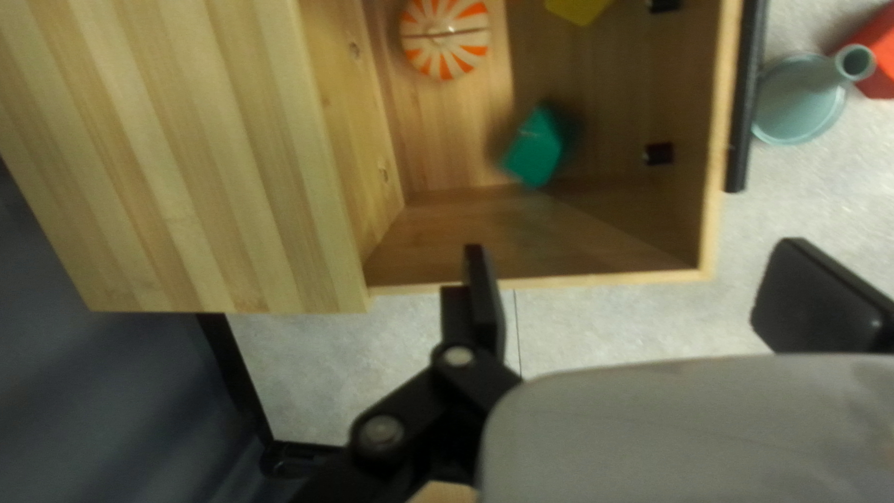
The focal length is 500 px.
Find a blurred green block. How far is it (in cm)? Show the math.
Pixel: (536, 149)
Endpoints: (519, 178), (558, 115)
Apparent size = √((558 − 519)² + (178 − 115)²) = 74 px
True size ≈ 4.7 cm
Depth = focal length × true size / apparent size = 500 × 4.7 / 74 = 31.8 cm
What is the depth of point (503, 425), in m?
0.076
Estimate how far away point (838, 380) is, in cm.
7.8
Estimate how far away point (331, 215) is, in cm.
23.9
